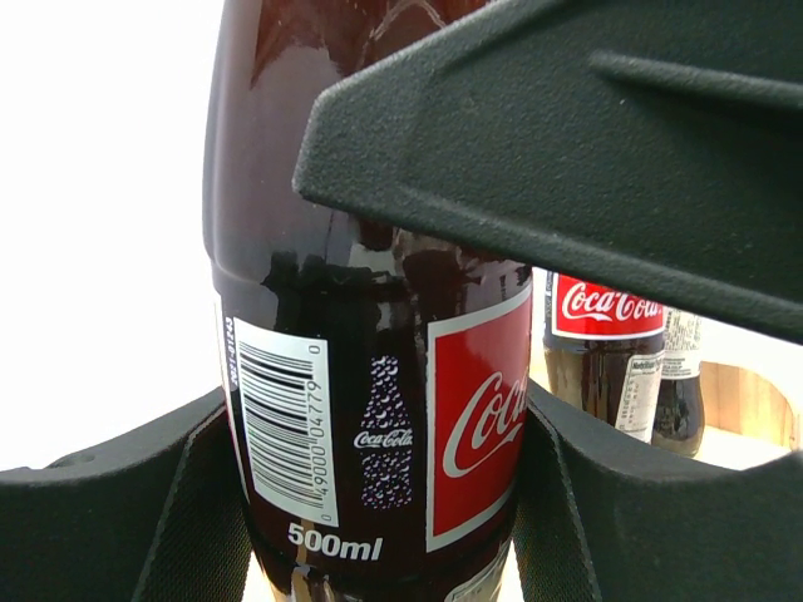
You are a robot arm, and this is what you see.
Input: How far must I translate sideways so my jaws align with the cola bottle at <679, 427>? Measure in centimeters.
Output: 18.7 centimeters right.
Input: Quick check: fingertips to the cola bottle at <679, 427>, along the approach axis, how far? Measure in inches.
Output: ~2.5 inches.
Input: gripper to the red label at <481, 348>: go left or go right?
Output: Right.
